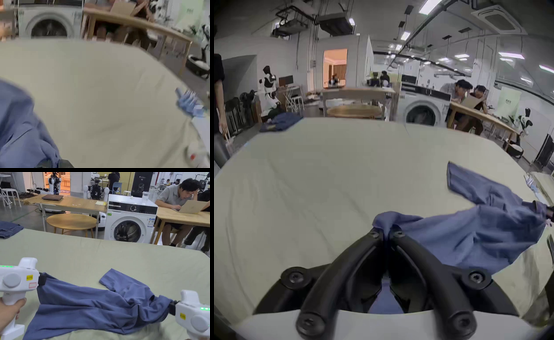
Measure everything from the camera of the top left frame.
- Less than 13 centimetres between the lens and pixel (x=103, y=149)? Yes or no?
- no
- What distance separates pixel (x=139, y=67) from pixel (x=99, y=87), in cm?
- 32.7 centimetres
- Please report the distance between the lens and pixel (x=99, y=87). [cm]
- 43.7 centimetres
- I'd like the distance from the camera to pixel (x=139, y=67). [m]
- 0.690 metres
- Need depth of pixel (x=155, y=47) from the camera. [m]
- 4.169 metres
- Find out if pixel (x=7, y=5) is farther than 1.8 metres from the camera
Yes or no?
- yes
